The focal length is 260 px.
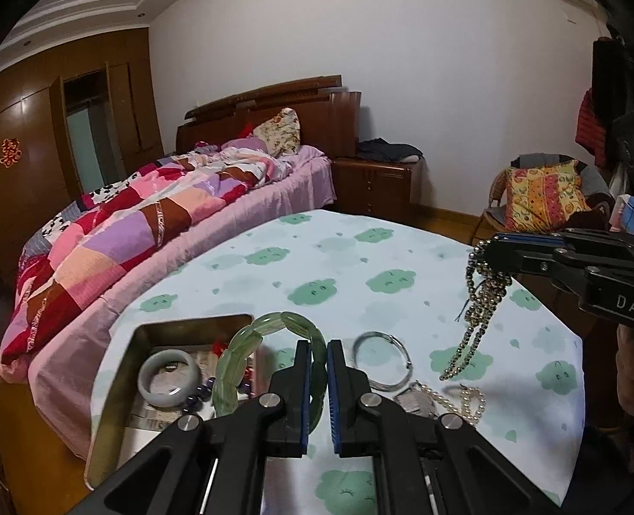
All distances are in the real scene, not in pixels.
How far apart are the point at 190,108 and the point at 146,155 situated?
898 millimetres

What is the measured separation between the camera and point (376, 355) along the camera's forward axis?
0.831 ft

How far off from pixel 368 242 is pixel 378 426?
1.256 ft

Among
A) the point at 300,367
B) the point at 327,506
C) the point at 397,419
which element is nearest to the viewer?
the point at 397,419

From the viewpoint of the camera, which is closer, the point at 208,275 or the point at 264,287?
the point at 264,287

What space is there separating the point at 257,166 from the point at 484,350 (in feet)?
4.44

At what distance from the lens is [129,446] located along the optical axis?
15.2cm

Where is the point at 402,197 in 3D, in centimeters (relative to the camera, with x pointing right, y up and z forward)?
(52.0, 37.0, 153.0)

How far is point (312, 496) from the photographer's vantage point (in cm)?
13.6

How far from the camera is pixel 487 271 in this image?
140mm

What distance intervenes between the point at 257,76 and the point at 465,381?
2.53 metres

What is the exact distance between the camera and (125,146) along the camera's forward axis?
239.4 centimetres

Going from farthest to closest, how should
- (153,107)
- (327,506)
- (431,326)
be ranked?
1. (153,107)
2. (431,326)
3. (327,506)

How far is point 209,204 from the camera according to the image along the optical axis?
105.3 centimetres

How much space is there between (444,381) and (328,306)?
6.43 inches

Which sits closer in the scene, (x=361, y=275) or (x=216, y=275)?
(x=361, y=275)

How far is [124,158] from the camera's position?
2.42m

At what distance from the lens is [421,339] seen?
263 millimetres

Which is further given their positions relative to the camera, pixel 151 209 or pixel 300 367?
pixel 151 209

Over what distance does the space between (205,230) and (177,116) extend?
2627mm

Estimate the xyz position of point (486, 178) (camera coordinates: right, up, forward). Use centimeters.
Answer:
(119.6, 58.3, 153.8)

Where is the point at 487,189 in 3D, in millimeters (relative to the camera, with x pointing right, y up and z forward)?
(1213, 515, 1569)

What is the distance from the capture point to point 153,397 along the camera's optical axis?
7.71 inches
